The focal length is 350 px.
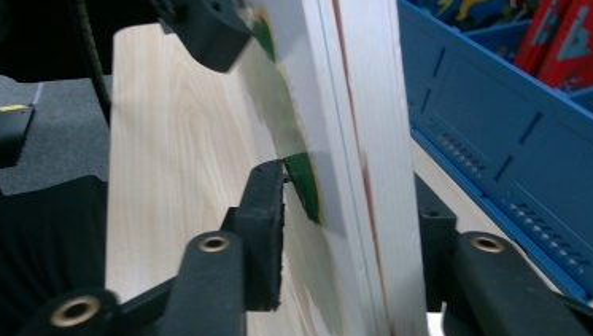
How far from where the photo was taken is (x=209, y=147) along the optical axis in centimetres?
28.9

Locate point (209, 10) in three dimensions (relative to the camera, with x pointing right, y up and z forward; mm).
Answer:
(-20, 36, 78)

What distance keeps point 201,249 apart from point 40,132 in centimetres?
146.5

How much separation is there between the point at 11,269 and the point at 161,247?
145mm

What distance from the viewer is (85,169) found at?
3.637 feet

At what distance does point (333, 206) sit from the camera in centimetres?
7.1

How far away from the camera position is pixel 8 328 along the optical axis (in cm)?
24.7

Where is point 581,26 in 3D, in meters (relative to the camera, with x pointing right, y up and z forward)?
(0.198, 0.099, 0.237)

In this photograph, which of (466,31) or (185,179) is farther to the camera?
(466,31)

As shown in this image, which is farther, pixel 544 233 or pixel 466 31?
pixel 466 31

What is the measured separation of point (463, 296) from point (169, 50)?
409 mm

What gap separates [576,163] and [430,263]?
0.17m

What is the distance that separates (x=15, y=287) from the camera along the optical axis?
0.862ft

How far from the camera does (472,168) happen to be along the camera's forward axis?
0.26 m

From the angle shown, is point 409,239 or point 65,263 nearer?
point 409,239

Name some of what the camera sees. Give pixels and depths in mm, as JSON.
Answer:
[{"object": "blue slotted file rack", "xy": [504, 134], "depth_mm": 222}]

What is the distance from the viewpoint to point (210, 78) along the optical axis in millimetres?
359

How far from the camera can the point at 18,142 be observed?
115.7 centimetres
